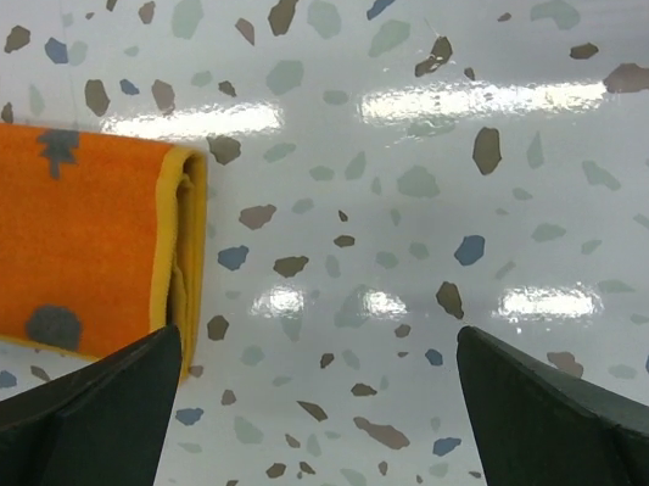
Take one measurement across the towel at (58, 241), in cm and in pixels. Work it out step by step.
Physical size ~ 12.3 cm
Edge pixels: (47, 346), (70, 130)
Size in pixels = sqrt((70 - 47)**2 + (346 - 130)**2) = 217 px
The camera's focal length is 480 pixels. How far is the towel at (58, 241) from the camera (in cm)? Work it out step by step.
Distance from the camera = focal length * physical size / size in pixels = 480 * 12.3 / 217 = 27.2 cm
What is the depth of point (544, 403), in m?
0.093
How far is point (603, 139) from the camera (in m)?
0.203
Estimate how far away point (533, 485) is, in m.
0.097
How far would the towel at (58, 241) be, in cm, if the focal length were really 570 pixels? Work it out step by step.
Distance from the camera = focal length * physical size / size in pixels = 570 * 12.3 / 217 = 32.3 cm
